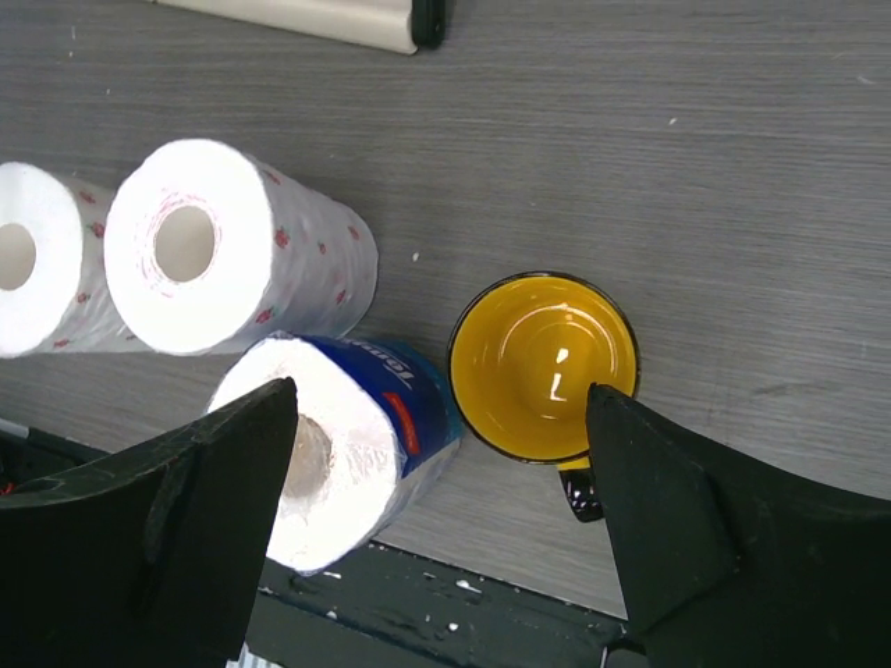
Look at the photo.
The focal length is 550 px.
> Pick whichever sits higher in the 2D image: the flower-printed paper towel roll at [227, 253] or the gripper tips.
In the 2D image, the flower-printed paper towel roll at [227, 253] appears higher than the gripper tips.
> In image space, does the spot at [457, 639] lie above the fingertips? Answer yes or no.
No.
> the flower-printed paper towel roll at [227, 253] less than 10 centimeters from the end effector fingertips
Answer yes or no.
no
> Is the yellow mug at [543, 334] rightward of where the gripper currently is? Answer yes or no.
yes
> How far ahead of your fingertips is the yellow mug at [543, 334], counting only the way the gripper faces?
The yellow mug at [543, 334]: 12.4 centimeters.
